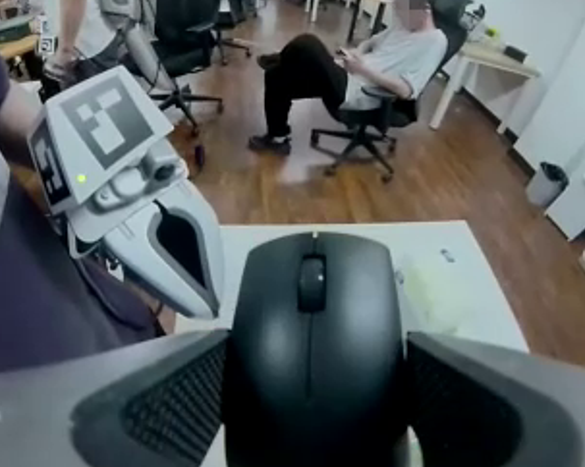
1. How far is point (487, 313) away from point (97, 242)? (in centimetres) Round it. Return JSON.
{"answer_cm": 61}
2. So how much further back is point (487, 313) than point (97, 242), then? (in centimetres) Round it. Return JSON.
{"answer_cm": 29}
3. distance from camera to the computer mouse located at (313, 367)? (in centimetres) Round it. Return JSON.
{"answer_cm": 10}
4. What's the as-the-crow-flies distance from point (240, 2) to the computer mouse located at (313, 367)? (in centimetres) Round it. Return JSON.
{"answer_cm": 347}
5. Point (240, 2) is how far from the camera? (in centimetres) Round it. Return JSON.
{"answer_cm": 249}
